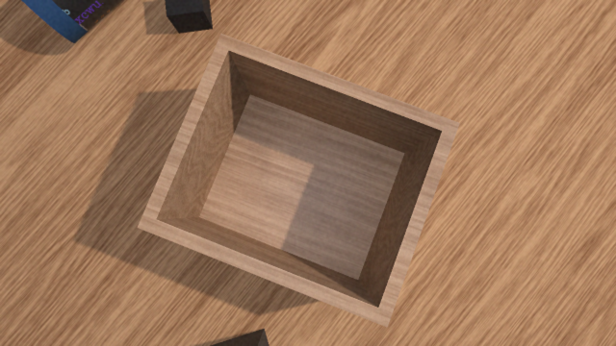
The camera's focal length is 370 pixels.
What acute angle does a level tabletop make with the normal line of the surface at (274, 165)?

around 90 deg

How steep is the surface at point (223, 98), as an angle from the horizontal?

around 90 deg

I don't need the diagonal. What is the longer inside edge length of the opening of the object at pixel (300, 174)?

around 13.6 cm

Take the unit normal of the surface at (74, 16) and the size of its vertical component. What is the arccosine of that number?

around 72 deg

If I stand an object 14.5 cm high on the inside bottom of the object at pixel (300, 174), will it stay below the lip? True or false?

false

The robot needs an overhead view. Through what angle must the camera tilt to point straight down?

around 6 deg

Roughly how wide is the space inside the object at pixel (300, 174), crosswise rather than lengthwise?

around 10.8 cm

